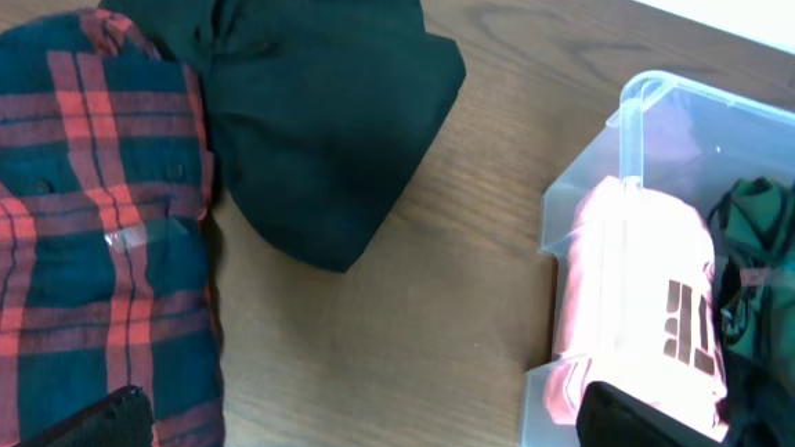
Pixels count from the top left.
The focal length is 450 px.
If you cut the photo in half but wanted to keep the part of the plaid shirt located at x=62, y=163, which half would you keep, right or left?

left

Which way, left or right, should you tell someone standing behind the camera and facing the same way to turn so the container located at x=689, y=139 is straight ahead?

right

